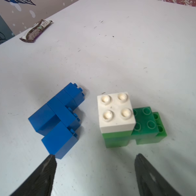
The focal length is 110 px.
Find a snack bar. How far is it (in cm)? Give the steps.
Position in the image: (35, 32)
Edge pixels: (24, 41), (48, 20)
Size in the image = √((48 - 24)² + (41 - 20)²) = 32 px
True size ≈ 11.9 cm
Depth = focal length × true size / size in the image = 110 × 11.9 / 32 = 40.9 cm
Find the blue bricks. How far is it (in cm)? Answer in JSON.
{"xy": [58, 118], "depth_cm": 19.2}
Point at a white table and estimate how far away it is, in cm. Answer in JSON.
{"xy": [176, 68], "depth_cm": 23.9}
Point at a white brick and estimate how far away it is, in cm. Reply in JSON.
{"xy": [116, 112], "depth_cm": 10.3}
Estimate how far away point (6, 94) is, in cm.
27.1
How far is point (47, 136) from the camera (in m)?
0.167
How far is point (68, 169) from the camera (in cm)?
16.9
